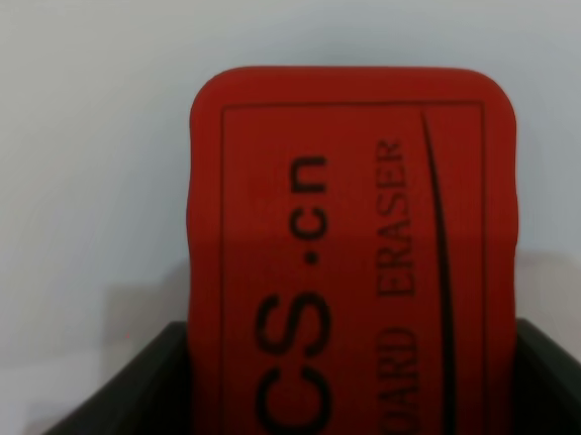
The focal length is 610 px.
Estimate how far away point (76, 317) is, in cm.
12.5
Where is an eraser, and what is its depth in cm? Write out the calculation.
Pixel: (355, 242)
Edges: (189, 251), (514, 251)
Apparent span = 514 − 189 = 325 px
Real span ≈ 4.9 cm
Depth = focal length × real span ÷ apparent span = 610 × 4.9 ÷ 325 = 9.2 cm
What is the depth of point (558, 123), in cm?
13.0
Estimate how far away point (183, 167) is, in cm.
12.7
